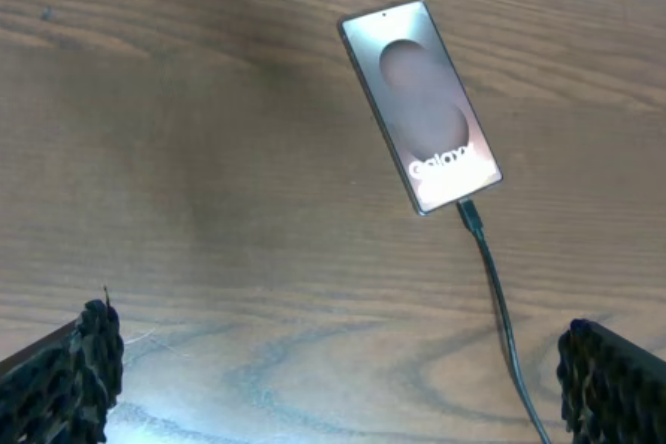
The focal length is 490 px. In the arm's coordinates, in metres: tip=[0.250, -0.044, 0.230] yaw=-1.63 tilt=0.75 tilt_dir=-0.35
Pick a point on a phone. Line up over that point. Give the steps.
Phone: at (444, 159)
Where the gripper would land: (251, 315)
Error right in the image ~ 0.136 m
Error up in the image ~ 0.115 m
Image right, in the arm's axes = (cos(yaw), sin(yaw)) = (cos(-1.63), sin(-1.63)) = (-0.059, -0.998)
Image up, in the arm's axes = (-sin(yaw), cos(yaw)) = (0.998, -0.059)
Move = error right * image right + error up * image up = 0.136 * (-0.059, -0.998) + 0.115 * (0.998, -0.059) = (0.107, -0.143) m
New position = tip + move = (0.250, -0.044) + (0.107, -0.143) = (0.357, -0.187) m
Distance to move = sqrt(0.107**2 + (-0.143)**2) = 0.179 m
Already lined up (within 0.02 m)? 0.179 >= 0.02, so no
